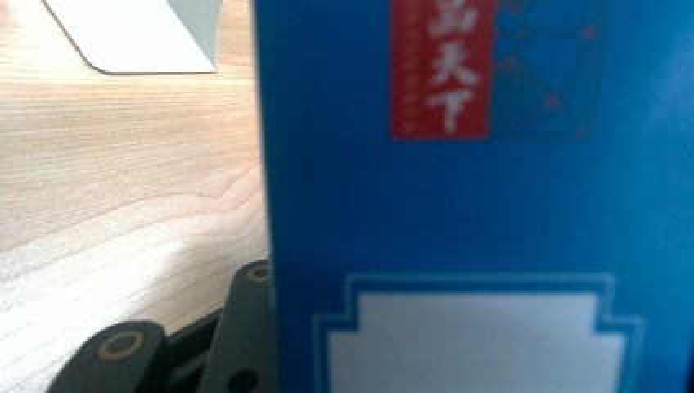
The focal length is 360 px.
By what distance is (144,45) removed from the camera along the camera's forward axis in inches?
9.21

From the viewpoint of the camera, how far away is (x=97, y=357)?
61 mm

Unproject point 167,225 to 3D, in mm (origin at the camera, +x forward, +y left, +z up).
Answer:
(181, 92, -15)

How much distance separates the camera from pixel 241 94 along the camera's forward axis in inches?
10.96

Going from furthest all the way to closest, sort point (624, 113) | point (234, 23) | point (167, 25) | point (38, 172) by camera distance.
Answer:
point (234, 23) → point (167, 25) → point (38, 172) → point (624, 113)

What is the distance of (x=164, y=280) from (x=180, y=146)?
0.09 m

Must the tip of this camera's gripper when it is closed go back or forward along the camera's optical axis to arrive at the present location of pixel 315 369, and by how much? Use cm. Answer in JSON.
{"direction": "back", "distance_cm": 6.0}

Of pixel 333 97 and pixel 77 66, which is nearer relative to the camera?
pixel 333 97

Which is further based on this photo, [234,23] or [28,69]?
[234,23]

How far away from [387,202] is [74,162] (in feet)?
0.60

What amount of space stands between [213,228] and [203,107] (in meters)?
0.10

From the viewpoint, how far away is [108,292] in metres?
0.15

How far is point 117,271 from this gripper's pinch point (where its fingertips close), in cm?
12.2

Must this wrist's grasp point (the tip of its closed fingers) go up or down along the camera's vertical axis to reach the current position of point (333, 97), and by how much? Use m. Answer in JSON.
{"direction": "up", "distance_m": 0.018}

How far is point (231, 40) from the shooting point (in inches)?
12.18

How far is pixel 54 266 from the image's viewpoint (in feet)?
0.46

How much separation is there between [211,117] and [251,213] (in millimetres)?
77

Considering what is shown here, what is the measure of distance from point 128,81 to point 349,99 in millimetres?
224

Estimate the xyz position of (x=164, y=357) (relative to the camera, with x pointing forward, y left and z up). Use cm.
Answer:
(6.6, 3.4, -3.0)

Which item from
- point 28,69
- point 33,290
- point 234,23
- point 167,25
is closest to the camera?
point 33,290

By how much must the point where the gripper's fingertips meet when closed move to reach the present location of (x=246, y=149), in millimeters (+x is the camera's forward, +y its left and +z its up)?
(136, 81, 39)

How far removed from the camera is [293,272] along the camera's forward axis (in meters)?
0.05

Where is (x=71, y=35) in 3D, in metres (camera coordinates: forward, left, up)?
(0.200, 0.157, 0.091)

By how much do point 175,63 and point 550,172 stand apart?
0.26m

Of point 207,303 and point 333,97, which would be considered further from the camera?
point 207,303

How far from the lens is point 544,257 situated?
0.148ft

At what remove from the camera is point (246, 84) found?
0.29 meters
